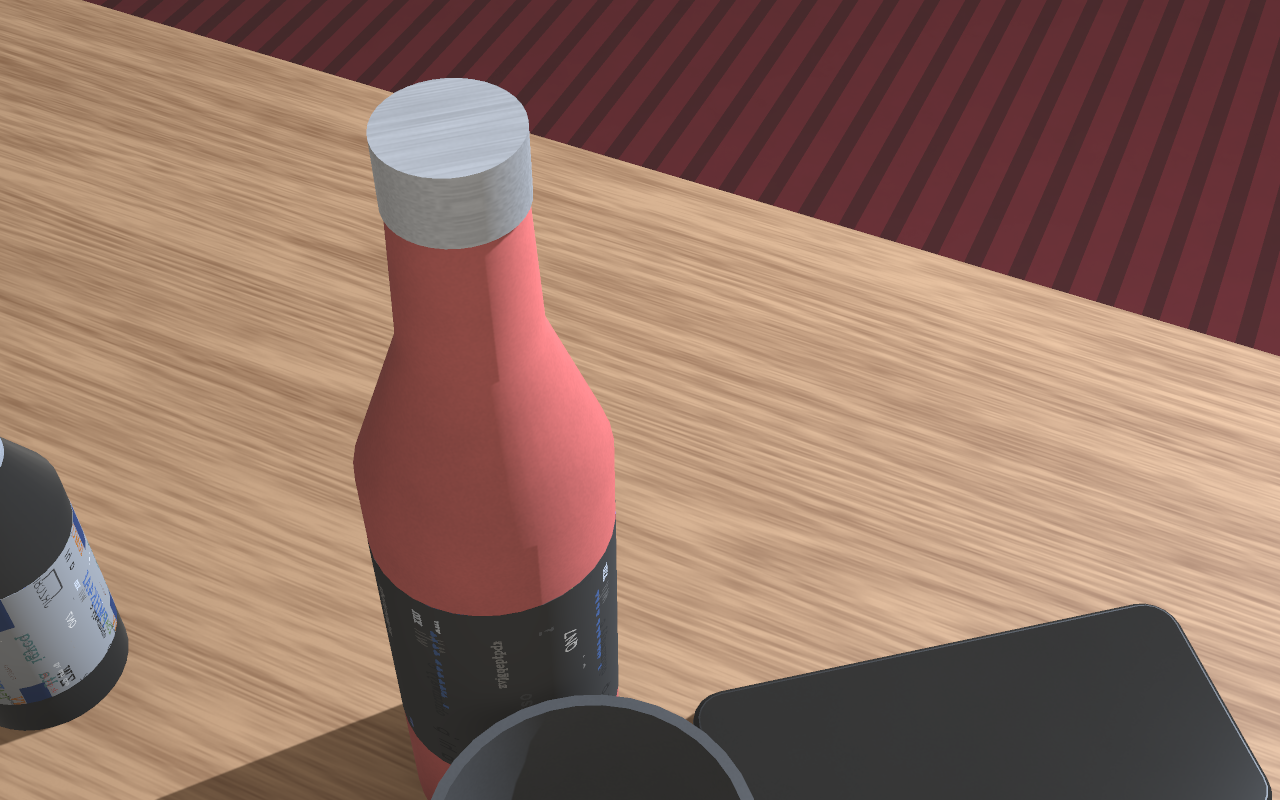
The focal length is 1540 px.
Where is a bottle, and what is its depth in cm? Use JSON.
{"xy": [479, 436], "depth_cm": 32.0}
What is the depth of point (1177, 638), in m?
0.474
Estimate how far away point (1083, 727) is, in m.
0.453
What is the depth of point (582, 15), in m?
2.238
